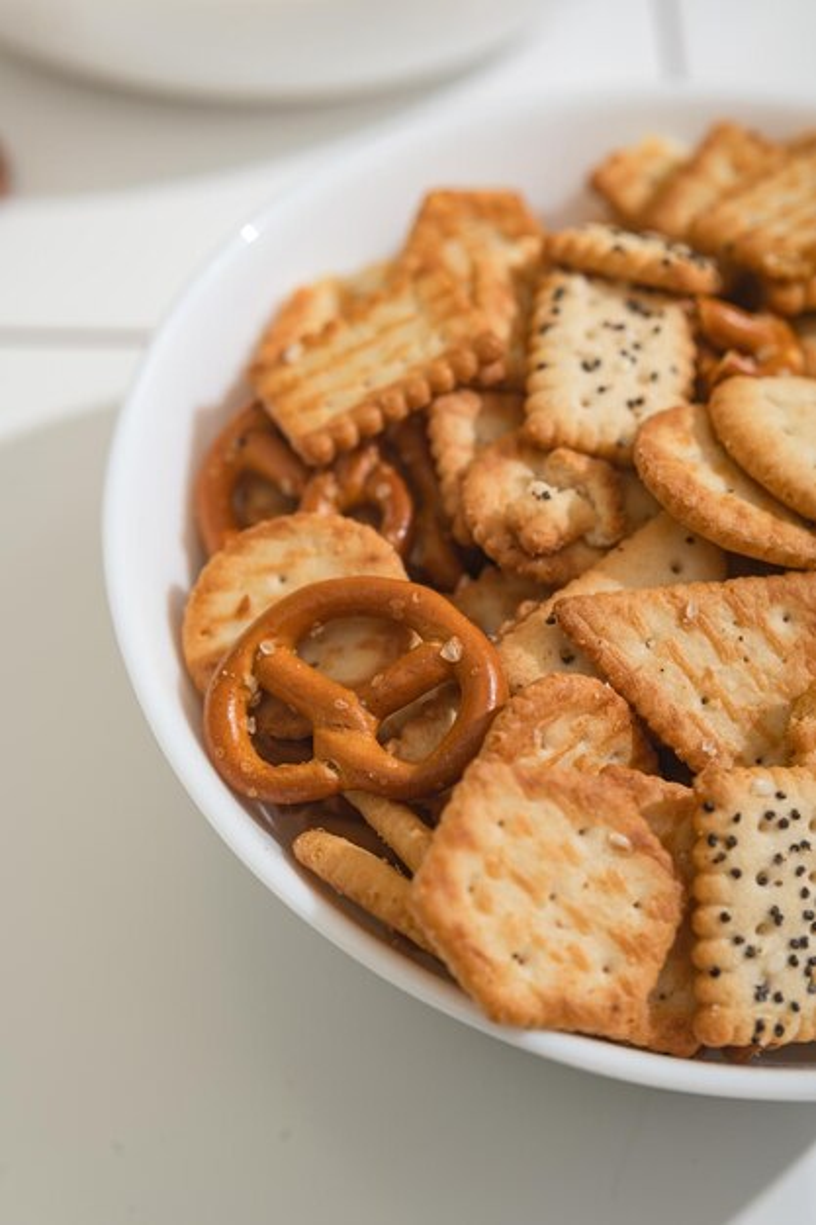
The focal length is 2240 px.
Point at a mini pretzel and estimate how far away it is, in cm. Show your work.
Location: (345, 705)
Edge pixels: (204, 728), (498, 662)
Size in pixels = √((498 - 204)² + (728 - 662)²) = 301 px
Actual size ≈ 4.7 cm
Distance from the camera = focal length × actual size / size in pixels = 2240 × 4.7 / 301 = 35.0 cm
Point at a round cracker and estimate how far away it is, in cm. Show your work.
Location: (280, 576)
Edge pixels: (186, 607), (406, 576)
Size in pixels = √((406 - 186)² + (607 - 576)²) = 222 px
Actual size ≈ 3.7 cm
Distance from the camera = focal length × actual size / size in pixels = 2240 × 3.7 / 222 = 37.3 cm
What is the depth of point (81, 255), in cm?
48.9
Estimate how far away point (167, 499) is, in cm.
39.1
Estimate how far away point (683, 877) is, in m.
0.336
